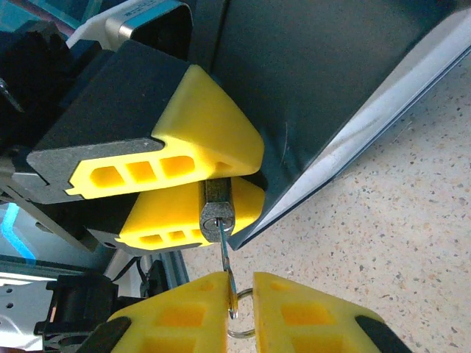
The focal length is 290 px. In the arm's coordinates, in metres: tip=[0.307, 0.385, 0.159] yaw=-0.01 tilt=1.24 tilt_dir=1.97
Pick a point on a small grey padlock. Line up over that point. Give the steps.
Small grey padlock: at (217, 209)
Where the gripper would land: (428, 324)
Offset right in the picture: about 0.000 m
Offset up in the picture: about 0.025 m
Picture right, in the arm's axes = (cos(yaw), sin(yaw)) = (cos(-0.01), sin(-0.01)) = (1.000, -0.010)
Picture up, in the arm's axes = (-sin(yaw), cos(yaw)) = (0.010, 1.000)
Move = offset right * picture right + offset up * picture up = 0.000 * (1.000, -0.010) + 0.025 * (0.010, 1.000) = (0.000, 0.025) m
Goal = tip + move = (0.307, 0.385) + (0.000, 0.025) = (0.307, 0.410) m
Distance to move = sqrt(0.000^2 + 0.025^2) = 0.025 m
Lined up already (within 0.02 m)? 0.025 >= 0.02, so no
